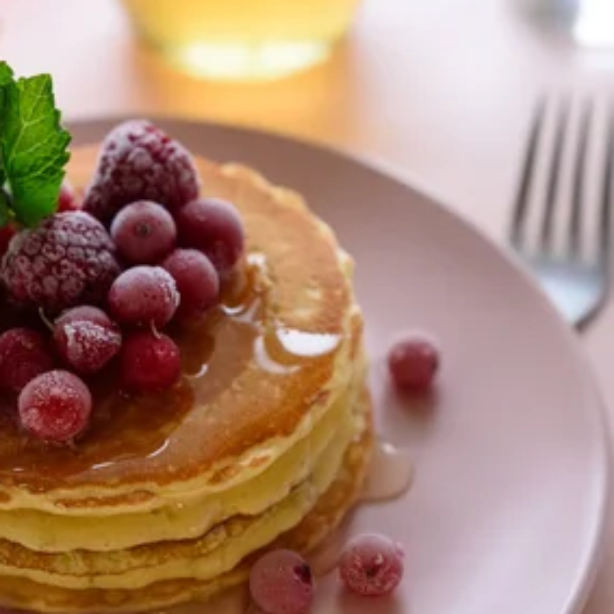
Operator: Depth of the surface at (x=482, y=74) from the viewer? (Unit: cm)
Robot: about 69.8 centimetres
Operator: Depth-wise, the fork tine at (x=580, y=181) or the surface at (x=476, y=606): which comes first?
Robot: the surface at (x=476, y=606)
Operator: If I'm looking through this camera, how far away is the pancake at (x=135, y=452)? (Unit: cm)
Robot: about 52.3 centimetres
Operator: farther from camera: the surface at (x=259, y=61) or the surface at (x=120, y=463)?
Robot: the surface at (x=259, y=61)
